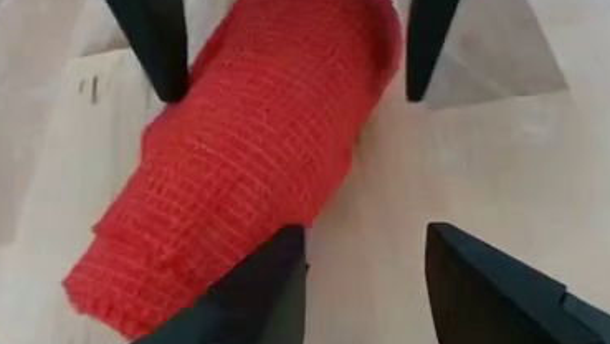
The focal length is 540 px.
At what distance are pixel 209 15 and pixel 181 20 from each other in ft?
0.243

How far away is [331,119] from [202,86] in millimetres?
33

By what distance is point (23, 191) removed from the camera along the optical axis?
180mm

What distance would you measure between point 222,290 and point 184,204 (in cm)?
3.9

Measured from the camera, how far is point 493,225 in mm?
144

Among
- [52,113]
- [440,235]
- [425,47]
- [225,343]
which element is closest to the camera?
[225,343]

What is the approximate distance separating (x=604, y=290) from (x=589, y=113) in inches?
2.15

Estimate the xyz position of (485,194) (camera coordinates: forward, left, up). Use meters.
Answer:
(0.149, -0.050, -0.006)

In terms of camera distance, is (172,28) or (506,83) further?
(506,83)

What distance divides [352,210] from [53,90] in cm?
13.1

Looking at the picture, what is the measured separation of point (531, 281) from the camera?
7.8cm

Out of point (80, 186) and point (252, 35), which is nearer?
point (252, 35)

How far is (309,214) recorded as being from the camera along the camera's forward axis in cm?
12.5

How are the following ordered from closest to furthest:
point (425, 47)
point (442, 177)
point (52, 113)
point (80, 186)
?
point (425, 47) < point (442, 177) < point (80, 186) < point (52, 113)

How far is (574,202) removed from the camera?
0.470ft

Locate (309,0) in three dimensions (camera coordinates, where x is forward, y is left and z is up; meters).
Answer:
(0.136, -0.001, 0.044)

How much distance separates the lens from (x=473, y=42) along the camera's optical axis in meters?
0.181

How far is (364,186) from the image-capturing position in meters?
0.158

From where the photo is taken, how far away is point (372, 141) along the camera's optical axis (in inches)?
6.53

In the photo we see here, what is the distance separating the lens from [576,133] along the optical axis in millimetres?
154

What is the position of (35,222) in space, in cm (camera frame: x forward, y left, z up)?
(17.2, 8.7, -1.6)

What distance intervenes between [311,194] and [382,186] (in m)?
0.039
